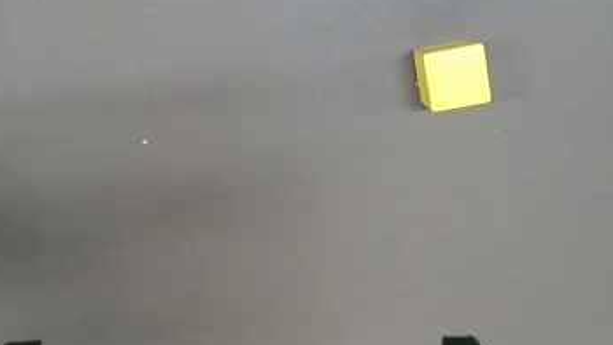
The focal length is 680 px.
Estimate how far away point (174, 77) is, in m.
0.600
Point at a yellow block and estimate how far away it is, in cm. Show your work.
Location: (452, 76)
Opposite edges: (417, 81), (488, 69)
Size in the image = √((488 - 417)² + (81 - 69)²) = 72 px
Real size ≈ 5.8 cm
Depth = focal length · real size / size in the image = 680 · 5.8 / 72 = 54.8 cm
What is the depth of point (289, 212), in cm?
61.9
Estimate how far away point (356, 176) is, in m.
0.613
